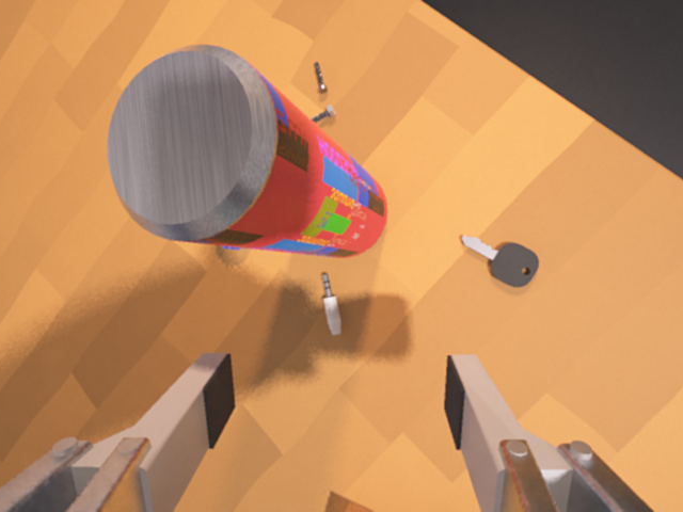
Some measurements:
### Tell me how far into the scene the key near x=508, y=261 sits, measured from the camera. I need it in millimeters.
193

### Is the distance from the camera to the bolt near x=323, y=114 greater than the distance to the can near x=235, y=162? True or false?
True

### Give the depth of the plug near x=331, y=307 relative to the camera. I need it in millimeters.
221

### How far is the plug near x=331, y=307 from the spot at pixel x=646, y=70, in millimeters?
954

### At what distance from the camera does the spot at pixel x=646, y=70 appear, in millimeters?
771

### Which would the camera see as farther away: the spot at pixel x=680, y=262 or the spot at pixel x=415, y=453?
spot at pixel x=415, y=453

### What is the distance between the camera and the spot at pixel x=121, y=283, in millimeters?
283

